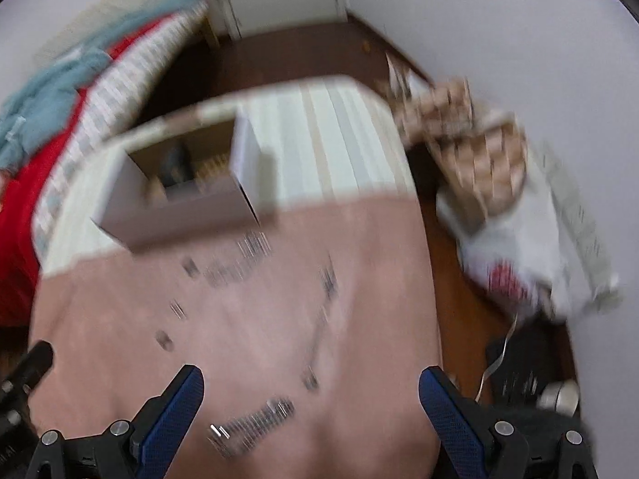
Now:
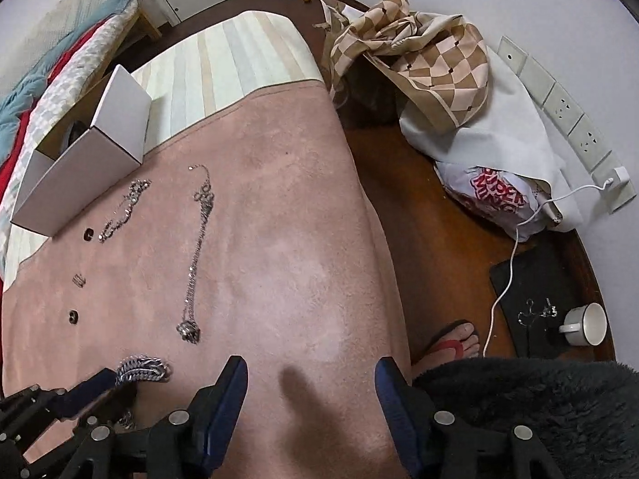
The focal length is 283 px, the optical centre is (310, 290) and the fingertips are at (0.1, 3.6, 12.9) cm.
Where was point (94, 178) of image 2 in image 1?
[208, 217]
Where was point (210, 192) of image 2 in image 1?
[333, 276]
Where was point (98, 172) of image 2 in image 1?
[216, 214]
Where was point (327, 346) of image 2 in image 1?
[417, 408]
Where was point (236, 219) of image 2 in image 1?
[355, 305]
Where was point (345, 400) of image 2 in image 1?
[424, 439]
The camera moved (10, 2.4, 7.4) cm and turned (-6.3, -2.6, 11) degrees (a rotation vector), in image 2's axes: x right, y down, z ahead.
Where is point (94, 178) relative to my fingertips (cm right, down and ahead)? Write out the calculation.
Same point in image 1: (208, 217)
Lens distortion: too large to triangulate
Depth by eye ≈ 19.9 cm
Right of the camera ≈ -21.1 cm
Down from the camera ≈ -10.9 cm
From the fingertips = (right, down, depth) - fingertips = (-21.1, -10.9, 19.9) - (0.1, 3.6, 12.9) = (-21.2, -14.5, 7.0) cm
Would closing now pinch that exact spot? no
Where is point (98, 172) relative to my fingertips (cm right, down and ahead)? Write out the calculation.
Same point in image 1: (216, 214)
Lens distortion: too large to triangulate
Depth by eye ≈ 19.5 cm
Right of the camera ≈ -20.3 cm
Down from the camera ≈ -11.3 cm
From the fingertips = (right, down, depth) - fingertips = (-20.3, -11.3, 19.5) - (0.1, 3.6, 12.9) = (-20.4, -14.9, 6.6) cm
Would closing now pinch that exact spot? no
